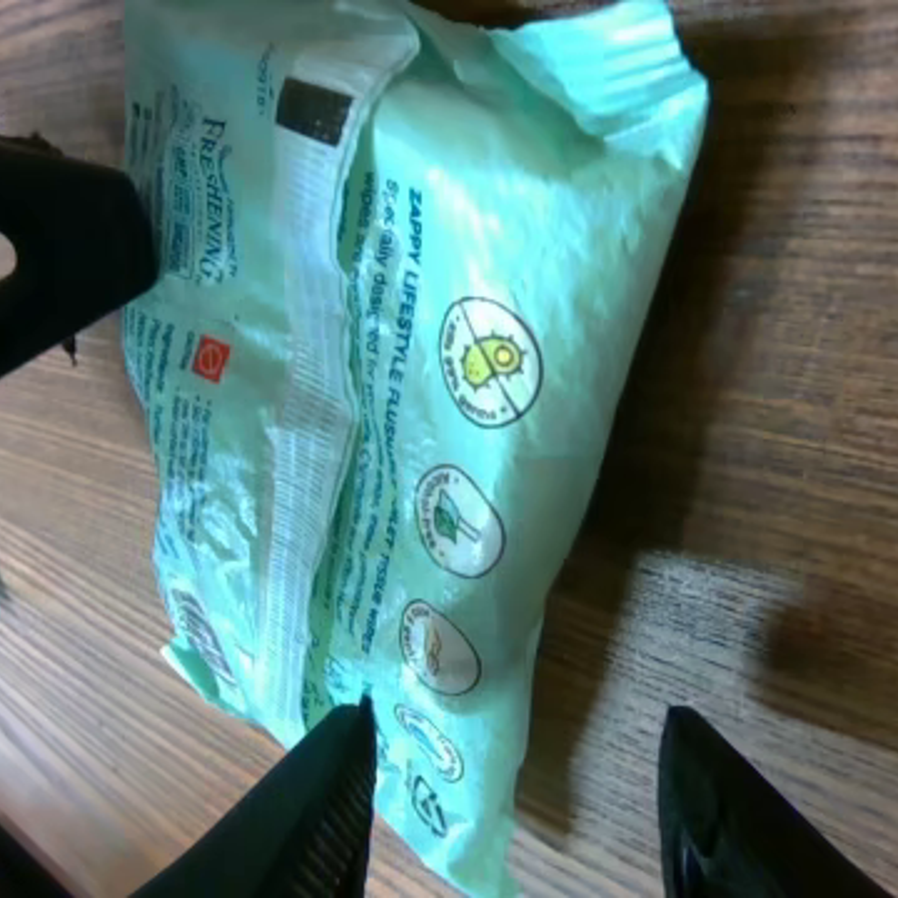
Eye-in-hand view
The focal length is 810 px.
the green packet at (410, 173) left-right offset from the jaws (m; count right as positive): -0.010
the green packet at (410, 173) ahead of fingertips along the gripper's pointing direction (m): 0.007
